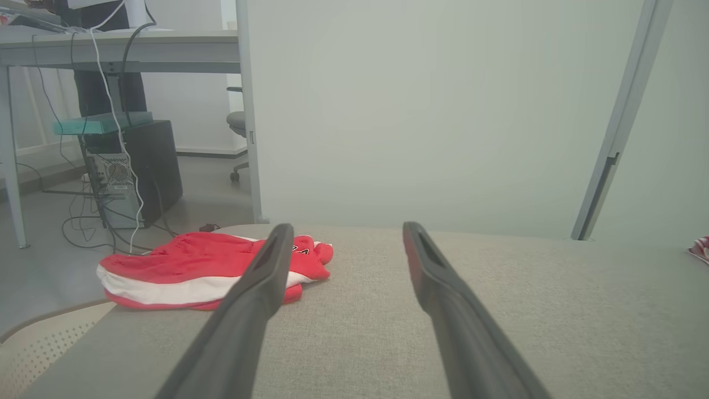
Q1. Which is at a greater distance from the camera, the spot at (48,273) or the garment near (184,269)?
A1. The spot at (48,273).

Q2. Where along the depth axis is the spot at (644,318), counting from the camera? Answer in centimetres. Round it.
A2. About 30 centimetres.

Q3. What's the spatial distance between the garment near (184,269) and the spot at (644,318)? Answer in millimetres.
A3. About 562 millimetres.

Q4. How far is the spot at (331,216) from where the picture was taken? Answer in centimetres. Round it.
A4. About 85 centimetres.

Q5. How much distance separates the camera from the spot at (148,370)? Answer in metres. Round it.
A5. About 0.23 metres.

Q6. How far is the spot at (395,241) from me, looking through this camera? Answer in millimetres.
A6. About 473 millimetres.

